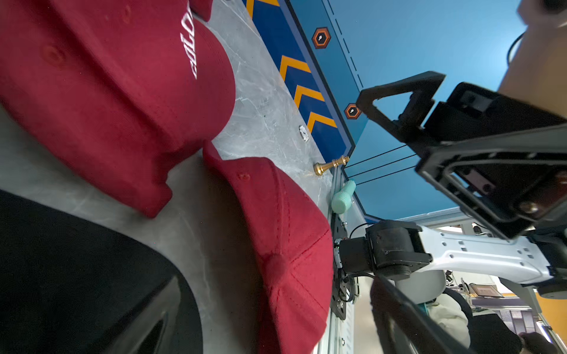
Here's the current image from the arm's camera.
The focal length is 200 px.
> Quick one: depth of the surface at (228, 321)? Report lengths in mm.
181 mm
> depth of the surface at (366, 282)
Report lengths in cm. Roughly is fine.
54 cm
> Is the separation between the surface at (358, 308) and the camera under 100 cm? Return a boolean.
True
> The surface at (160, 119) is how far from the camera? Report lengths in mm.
119 mm
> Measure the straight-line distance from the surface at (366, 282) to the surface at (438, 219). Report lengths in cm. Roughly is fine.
32 cm
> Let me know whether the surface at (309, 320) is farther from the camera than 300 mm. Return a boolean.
False
